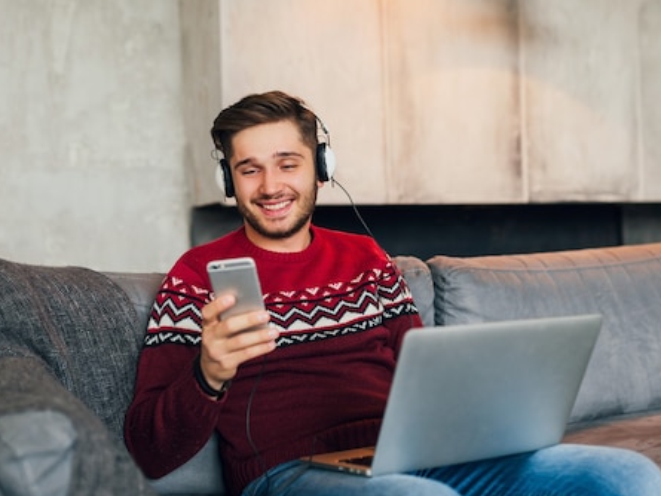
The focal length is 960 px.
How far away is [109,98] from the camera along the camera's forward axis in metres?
3.27

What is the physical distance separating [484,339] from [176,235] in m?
2.18

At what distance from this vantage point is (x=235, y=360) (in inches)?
55.5

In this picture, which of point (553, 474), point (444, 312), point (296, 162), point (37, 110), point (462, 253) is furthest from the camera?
point (462, 253)

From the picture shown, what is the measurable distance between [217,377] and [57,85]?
6.65 feet

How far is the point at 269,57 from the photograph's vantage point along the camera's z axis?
3.09 meters

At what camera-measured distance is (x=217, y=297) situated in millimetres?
1352

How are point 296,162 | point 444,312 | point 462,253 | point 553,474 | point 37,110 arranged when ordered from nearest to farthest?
point 553,474
point 296,162
point 444,312
point 37,110
point 462,253

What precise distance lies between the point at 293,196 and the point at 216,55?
1.33 metres

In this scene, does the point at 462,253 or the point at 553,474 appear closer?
the point at 553,474

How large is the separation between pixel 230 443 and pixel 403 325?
433 mm

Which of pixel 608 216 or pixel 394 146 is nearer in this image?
pixel 394 146

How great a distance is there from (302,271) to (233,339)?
491mm

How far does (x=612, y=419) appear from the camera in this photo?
239cm

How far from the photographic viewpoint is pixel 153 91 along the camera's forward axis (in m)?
3.33

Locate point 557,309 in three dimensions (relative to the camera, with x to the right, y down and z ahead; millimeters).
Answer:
(576, 156, 2412)

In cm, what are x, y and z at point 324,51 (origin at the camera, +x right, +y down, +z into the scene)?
(-2, -66, 318)

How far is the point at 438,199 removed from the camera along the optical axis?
11.1 ft

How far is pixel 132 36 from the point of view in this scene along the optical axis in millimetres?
3301

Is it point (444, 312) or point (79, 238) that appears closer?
point (444, 312)

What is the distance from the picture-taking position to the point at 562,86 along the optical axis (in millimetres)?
3580

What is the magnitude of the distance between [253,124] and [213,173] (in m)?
1.24

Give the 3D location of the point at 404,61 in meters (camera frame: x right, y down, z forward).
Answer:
(0.26, -0.65, 3.30)
